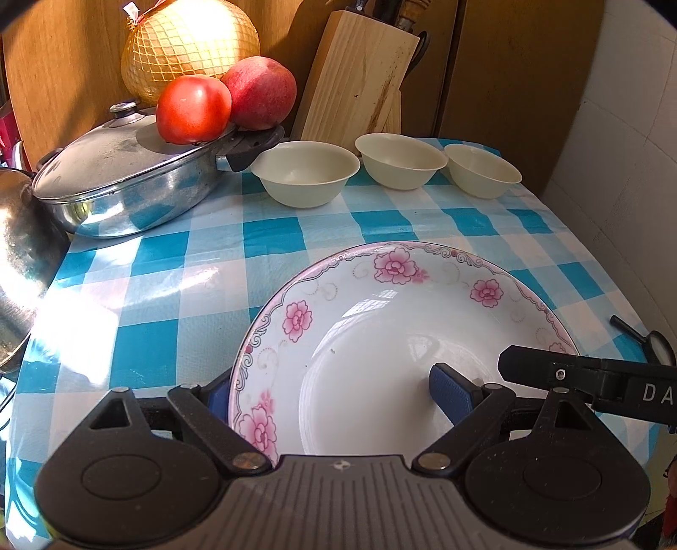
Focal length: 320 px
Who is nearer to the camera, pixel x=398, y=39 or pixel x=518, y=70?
Pixel x=398, y=39
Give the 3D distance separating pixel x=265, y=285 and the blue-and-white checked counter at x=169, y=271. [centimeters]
9.2 centimetres
